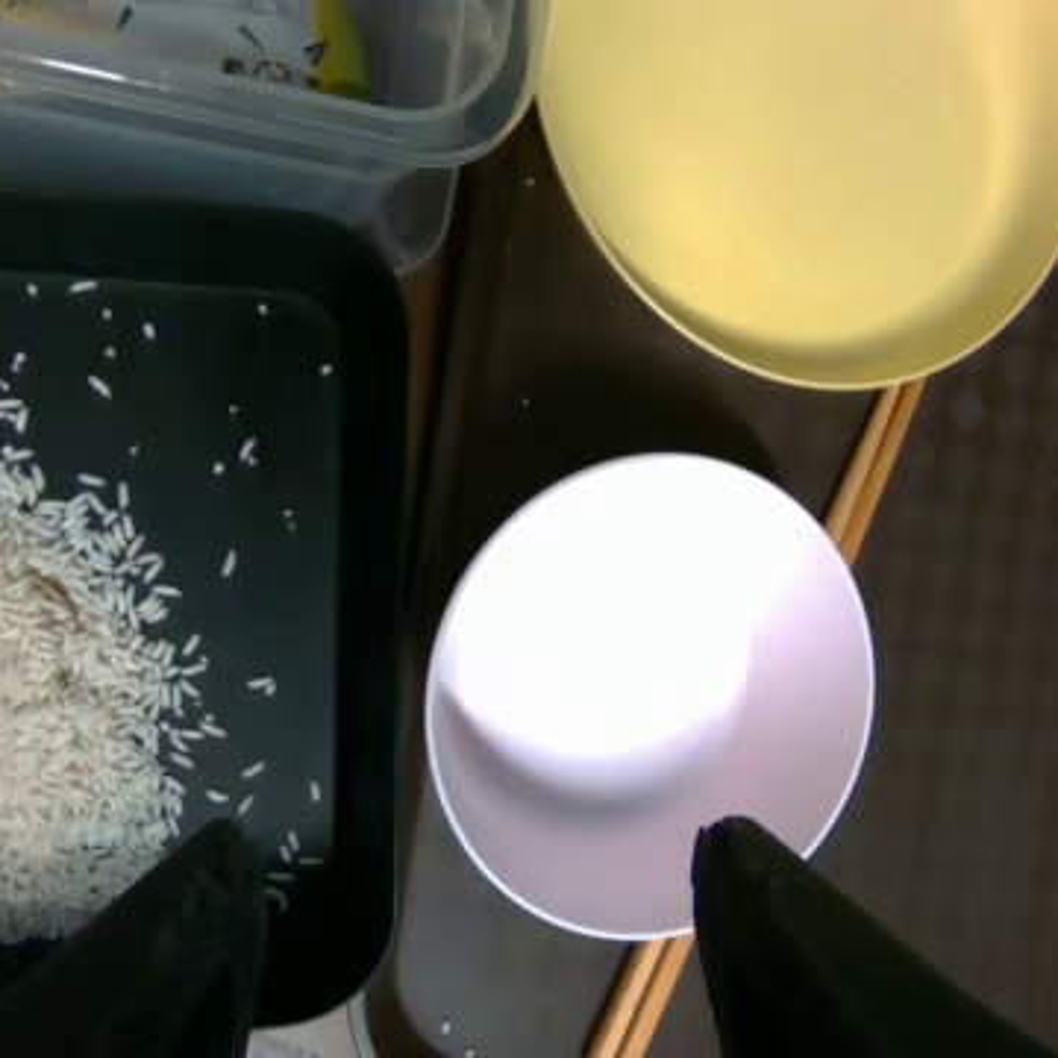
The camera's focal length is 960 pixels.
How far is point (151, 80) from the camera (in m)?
0.145
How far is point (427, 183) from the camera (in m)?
0.249
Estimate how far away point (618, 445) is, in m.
0.278
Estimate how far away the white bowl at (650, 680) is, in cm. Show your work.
Physical span ≈ 12.7 cm
Edge pixels: (448, 814), (845, 568)
Span in pixels = √((845 − 448)² + (814 − 568)²) = 467 px
Distance from the camera = focal length × physical span / span in pixels = 960 × 12.7 / 467 = 26.1 cm
